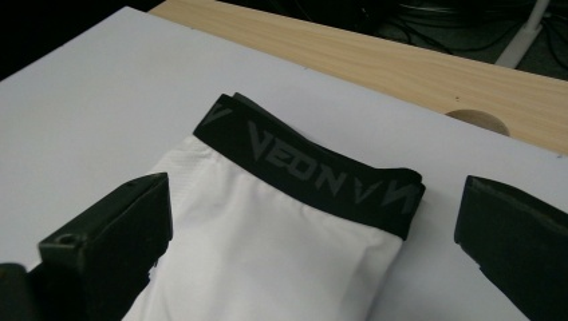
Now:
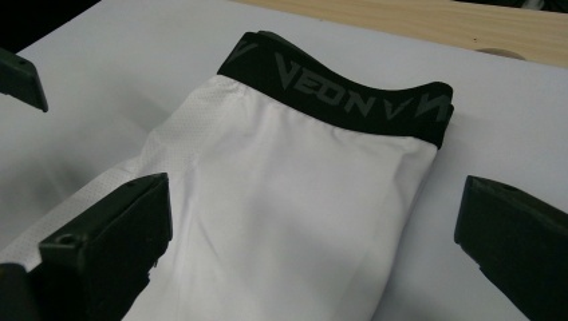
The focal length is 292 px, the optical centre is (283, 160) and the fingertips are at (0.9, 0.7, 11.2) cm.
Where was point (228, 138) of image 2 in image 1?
[199, 206]
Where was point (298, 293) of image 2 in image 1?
out of view
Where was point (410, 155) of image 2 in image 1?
[374, 248]
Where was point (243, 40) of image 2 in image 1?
[218, 103]
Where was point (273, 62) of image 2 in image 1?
[246, 131]
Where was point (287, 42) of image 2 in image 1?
[261, 109]
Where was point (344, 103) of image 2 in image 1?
[315, 178]
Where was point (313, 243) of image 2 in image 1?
out of view
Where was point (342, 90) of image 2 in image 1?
[314, 163]
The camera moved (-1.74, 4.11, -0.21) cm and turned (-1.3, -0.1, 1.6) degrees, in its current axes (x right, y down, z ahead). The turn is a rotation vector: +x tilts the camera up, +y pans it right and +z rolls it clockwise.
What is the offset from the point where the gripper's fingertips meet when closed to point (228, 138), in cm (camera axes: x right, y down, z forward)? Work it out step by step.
In image 1: (199, 206)
Lens distortion: small
Without the rotation = (199, 206) rotated by (1.3, 0.1, -1.6) degrees = (201, 202)
Parallax in y = 202 - 138 = 64 px
Pixels from centre = 202 - 160 = 42 px
Depth = (focal length × move down - pixels from centre × move ahead) / parallax = (292 × 4.11 - 42 × (-0.21)) / 64 = (1200.12 - (-8.82)) / 64 = 1208.94 / 64 = 18.9 cm
Right of the camera = (x - centre x) × depth / focal length = (228 - 283) × 18.9 / 292 = -3.6 cm
Down from the camera = (y - centre y) × depth / focal length = (138 - 160) × 18.9 / 292 = -1.4 cm
From the fingertips = (right, down, depth) - fingertips = (-3.6, -1.4, 18.9) - (0.9, 0.7, 11.2) = (-4.5, -2.1, 7.7) cm
Between the fingers? no
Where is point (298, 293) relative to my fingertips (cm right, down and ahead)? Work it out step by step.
In image 1: out of view, so can't triangulate
Depth by eye ≈ 14.1 cm
Right of the camera = (x - centre x) × depth / focal length = (298 - 283) × 14.1 / 292 = 0.7 cm
Down from the camera = (y - centre y) × depth / focal length = (293 - 160) × 14.1 / 292 = 6.4 cm
From the fingertips = (right, down, depth) - fingertips = (0.7, 6.4, 14.1) - (0.9, 0.7, 11.2) = (-0.2, 5.7, 2.9) cm
Between the fingers? no
